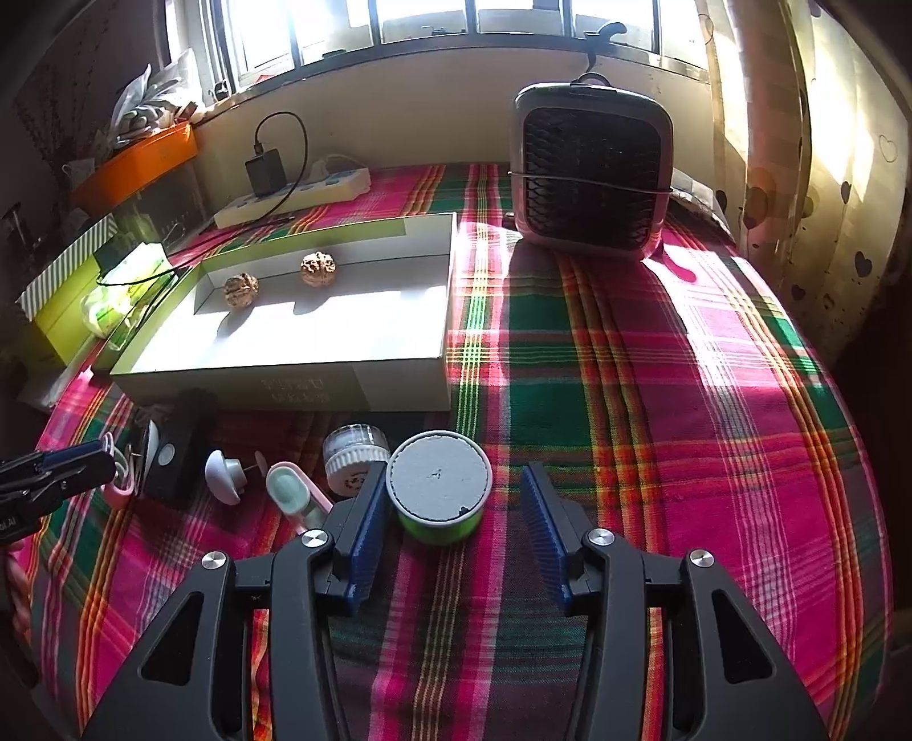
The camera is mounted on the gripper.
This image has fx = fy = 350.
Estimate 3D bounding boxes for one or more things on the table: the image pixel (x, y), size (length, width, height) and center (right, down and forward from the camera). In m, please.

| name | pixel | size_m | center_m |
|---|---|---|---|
| green jar with gray lid | [439, 483] | [0.033, 0.032, 0.034] | [-0.004, 0.045, 0.116] |
| white plastic hook | [226, 479] | [0.019, 0.017, 0.023] | [-0.103, 0.051, 0.129] |

